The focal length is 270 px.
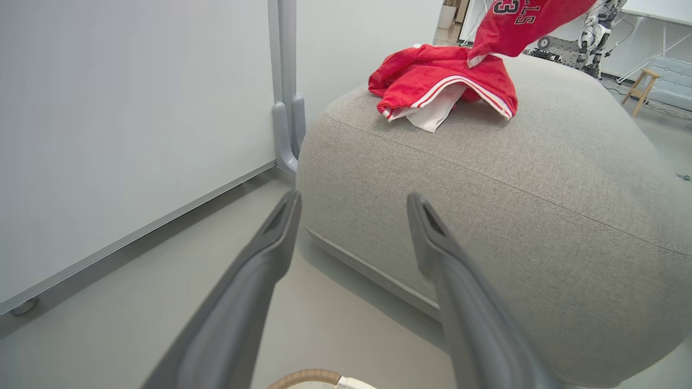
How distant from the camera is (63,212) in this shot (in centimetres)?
37.9

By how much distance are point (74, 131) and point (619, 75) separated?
3526mm

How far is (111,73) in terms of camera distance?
0.364m

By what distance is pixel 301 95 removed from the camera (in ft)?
2.332

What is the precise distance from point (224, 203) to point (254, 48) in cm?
38.3

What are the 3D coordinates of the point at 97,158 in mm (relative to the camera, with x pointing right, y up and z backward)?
(-388, 43, -391)

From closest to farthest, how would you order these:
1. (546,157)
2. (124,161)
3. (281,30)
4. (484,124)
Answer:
(546,157) < (484,124) < (124,161) < (281,30)

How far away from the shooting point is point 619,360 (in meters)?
0.280

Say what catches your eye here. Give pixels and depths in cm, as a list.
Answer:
- grey post (286,107): 69.0 cm

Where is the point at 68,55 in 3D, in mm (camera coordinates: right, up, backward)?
(-361, 169, -316)

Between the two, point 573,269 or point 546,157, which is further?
point 546,157

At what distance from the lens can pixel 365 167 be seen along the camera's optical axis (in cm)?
36.5

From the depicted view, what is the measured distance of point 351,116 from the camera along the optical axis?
1.287 ft

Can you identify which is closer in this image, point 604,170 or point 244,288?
point 244,288

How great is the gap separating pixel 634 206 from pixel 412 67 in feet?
0.998

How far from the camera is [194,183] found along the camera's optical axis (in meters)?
0.557

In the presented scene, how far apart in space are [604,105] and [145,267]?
3.085ft

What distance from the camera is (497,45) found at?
12.68 inches
